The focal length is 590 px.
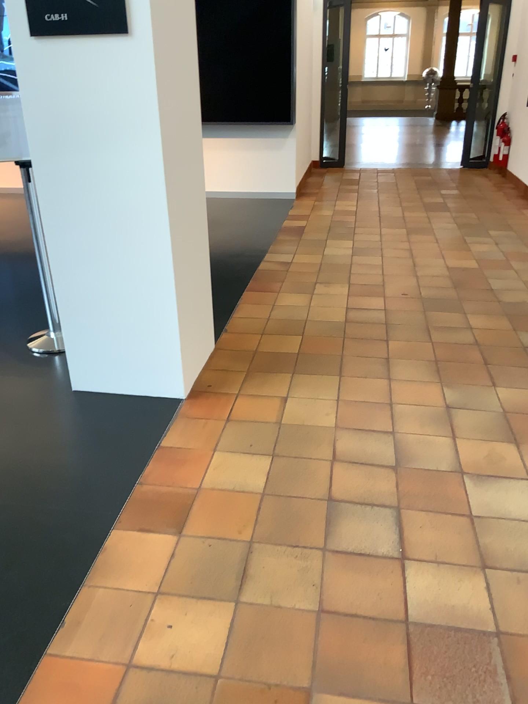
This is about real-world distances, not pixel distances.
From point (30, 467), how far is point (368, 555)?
140 centimetres

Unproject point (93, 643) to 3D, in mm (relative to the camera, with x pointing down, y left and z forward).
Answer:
(845, 479, 1653)

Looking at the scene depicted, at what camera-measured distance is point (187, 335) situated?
2.96m

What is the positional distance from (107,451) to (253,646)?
3.77ft

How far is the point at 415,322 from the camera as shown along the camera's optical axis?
3.72 meters

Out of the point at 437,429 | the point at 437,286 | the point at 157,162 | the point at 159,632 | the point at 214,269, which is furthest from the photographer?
the point at 214,269

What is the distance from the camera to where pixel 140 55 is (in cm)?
223

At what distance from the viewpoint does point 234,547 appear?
1.98 meters

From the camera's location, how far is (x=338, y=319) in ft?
12.4

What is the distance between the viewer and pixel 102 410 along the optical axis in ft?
9.25

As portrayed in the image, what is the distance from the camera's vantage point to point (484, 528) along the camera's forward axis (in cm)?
204

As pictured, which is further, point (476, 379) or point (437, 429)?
point (476, 379)

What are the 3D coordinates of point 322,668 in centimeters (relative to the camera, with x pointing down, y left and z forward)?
(87, -16, 157)

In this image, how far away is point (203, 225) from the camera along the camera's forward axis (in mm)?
3045

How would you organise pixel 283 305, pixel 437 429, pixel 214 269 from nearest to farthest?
pixel 437 429
pixel 283 305
pixel 214 269

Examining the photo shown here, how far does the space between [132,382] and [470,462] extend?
159cm

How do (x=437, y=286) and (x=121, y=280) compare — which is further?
(x=437, y=286)

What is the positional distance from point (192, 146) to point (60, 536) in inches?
72.2

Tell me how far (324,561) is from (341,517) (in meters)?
0.22

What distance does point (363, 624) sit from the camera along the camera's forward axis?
1.69m

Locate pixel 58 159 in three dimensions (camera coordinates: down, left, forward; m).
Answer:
(-0.78, 0.86, 2.46)

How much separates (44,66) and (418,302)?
2710 mm

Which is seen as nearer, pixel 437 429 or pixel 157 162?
pixel 157 162
